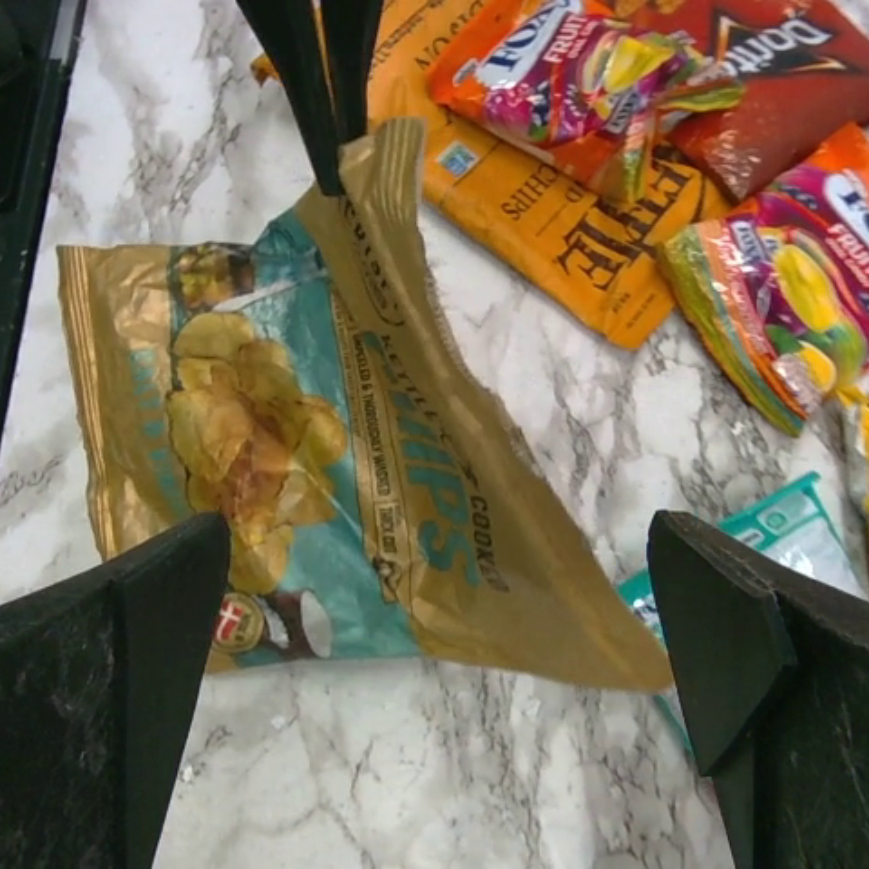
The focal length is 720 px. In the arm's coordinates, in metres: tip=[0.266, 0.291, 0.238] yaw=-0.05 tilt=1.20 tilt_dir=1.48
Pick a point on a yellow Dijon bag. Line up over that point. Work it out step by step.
Yellow Dijon bag: pixel (279, 384)
Spot straight below the gripper: (407, 601)
Offset right in the picture ~ -0.060 m
Offset up in the picture ~ 0.094 m
Picture right, in the arm's axes = (cos(yaw), sin(yaw)) = (cos(-0.05), sin(-0.05)) = (0.999, -0.050)
Picture up, in the arm's axes = (-sin(yaw), cos(yaw)) = (0.050, 0.999)
Move = offset right * picture right + offset up * picture up = -0.060 * (0.999, -0.050) + 0.094 * (0.050, 0.999) = (-0.055, 0.097) m
New position = tip + move = (0.266, 0.291) + (-0.055, 0.097) = (0.211, 0.388) m
Length of the move = sqrt((-0.055)**2 + 0.097**2) = 0.112 m
Lined up to begin with (within 0.02 m)? 0.112 >= 0.02, so no
